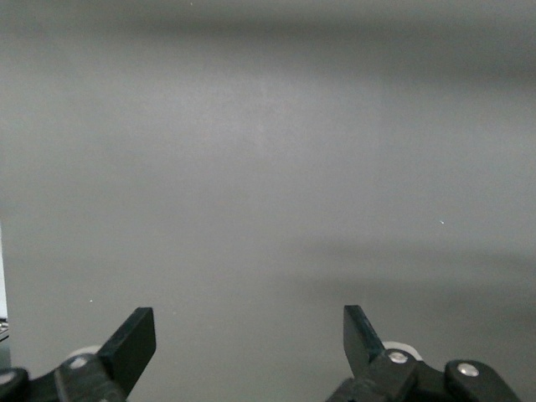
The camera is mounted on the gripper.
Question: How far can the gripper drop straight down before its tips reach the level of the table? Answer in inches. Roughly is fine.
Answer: 18 inches

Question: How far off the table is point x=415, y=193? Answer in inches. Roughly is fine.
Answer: 0 inches

